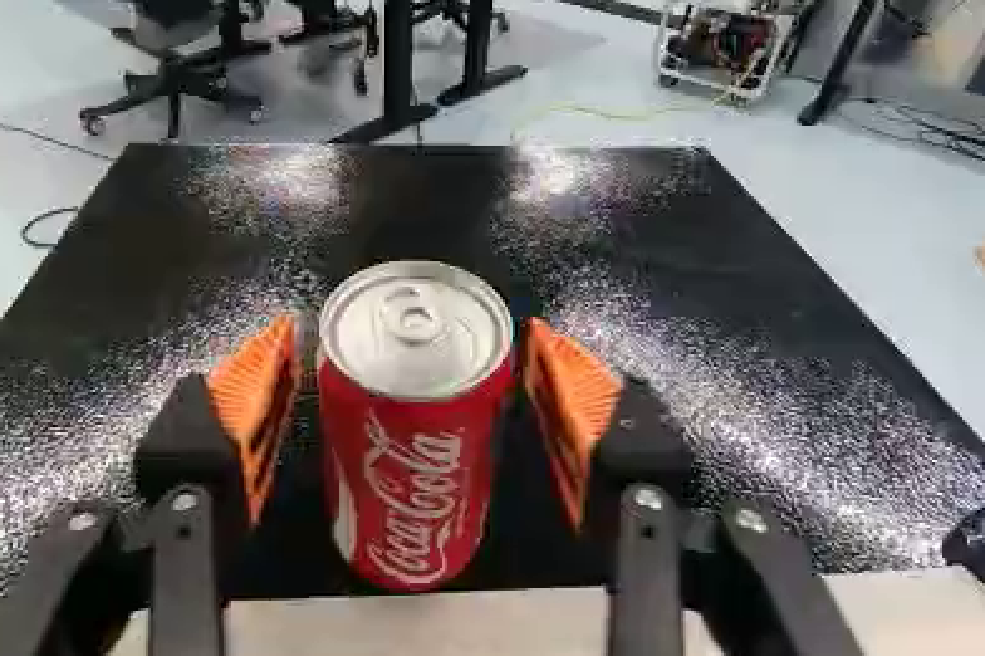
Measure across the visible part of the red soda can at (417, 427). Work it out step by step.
Real span ≈ 5.1 cm
Opposite edges: (320, 427), (501, 427)
Apparent span = 501 − 320 = 181 px
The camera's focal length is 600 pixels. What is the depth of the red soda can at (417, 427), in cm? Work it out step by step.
Depth = focal length × real span / apparent span = 600 × 5.1 / 181 = 16.9 cm
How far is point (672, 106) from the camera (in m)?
2.69
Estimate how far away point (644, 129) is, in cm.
247.8
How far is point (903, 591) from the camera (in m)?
0.21
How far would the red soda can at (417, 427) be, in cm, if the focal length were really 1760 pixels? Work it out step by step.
Depth = focal length × real span / apparent span = 1760 × 5.1 / 181 = 49.6 cm
